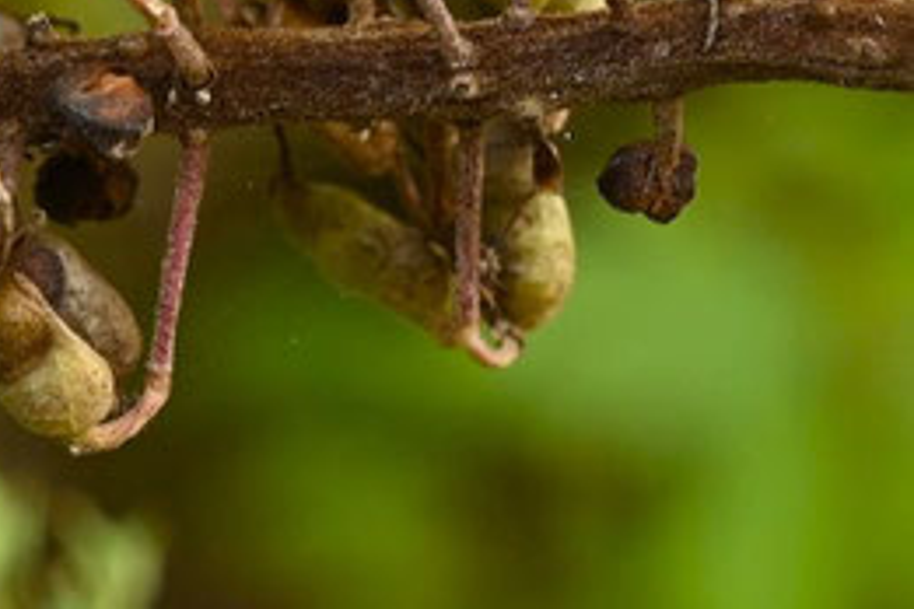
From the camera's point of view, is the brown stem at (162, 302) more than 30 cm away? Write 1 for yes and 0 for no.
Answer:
0
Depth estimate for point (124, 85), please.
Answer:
Roughly 14.3 cm
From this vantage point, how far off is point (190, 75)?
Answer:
Roughly 14.3 cm
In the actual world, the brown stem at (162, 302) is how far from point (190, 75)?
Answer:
Roughly 0.8 cm
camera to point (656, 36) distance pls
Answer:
Roughly 14.3 cm
